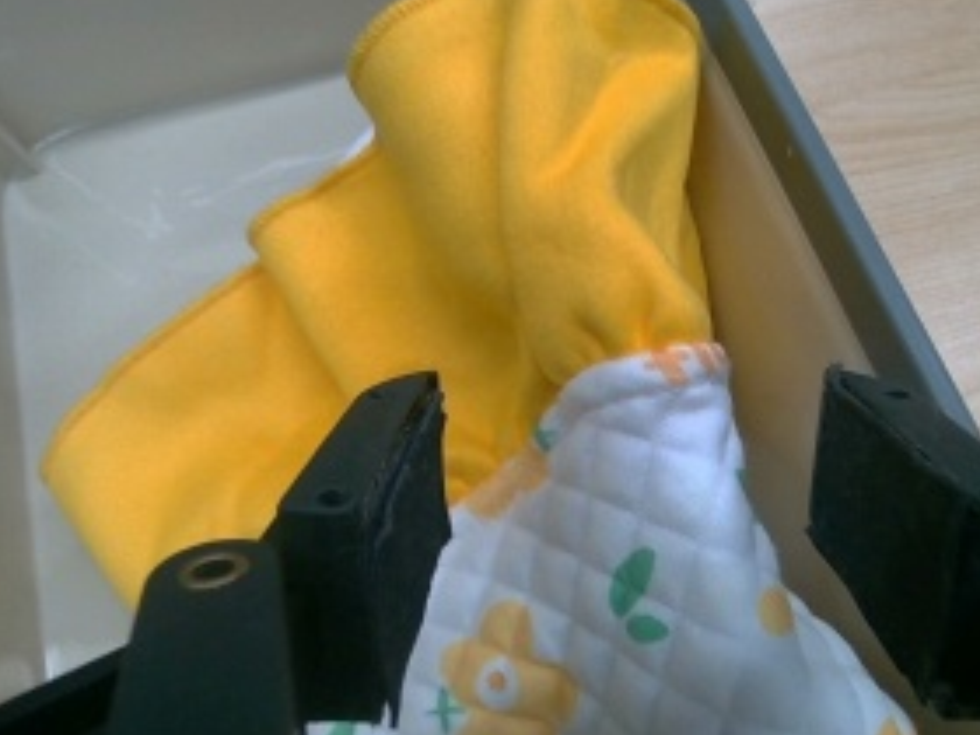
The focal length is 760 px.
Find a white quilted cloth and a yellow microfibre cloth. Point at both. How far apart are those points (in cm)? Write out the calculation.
White quilted cloth: pixel (631, 677), depth ≈ 11.9 cm
Yellow microfibre cloth: pixel (484, 257), depth ≈ 12.8 cm
Offset across the image ≈ 7.1 cm
Depth offset = 12.8 - 11.9 = 0.9 cm
Total distance = sqrt(offset across the image^2 + depth offset^2) = sqrt(7.1^2 + 0.9^2) = 7.2 cm
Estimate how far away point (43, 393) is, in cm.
20.2
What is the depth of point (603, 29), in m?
0.132
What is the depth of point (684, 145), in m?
0.141
